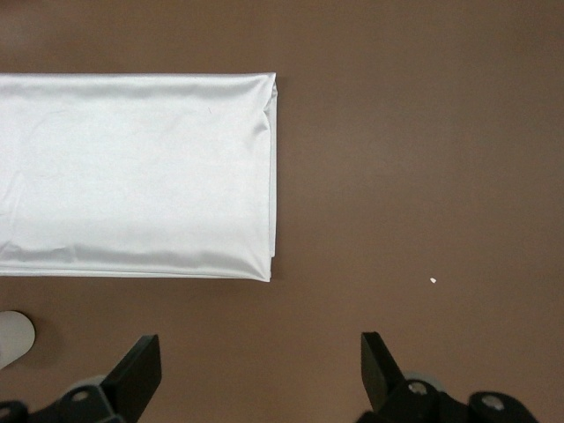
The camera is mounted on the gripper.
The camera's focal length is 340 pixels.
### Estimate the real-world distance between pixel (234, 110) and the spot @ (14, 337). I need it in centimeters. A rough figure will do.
54

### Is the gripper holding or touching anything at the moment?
Nothing that can be seen.

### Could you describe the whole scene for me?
A folded, slightly shiny white cloth lies on a plain brown surface, running off the left side of the view. Two black gripper fingers reach in from the bottom edge, and the rounded end of a white object pokes in at the lower left. A tiny white speck sits on the otherwise empty right side.

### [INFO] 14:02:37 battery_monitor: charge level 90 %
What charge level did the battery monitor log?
The battery monitor logged a charge level of 90 %.

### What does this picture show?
It shows a folded white cloth on a brown surface, with a pair of black gripper fingers at the bottom of the view.

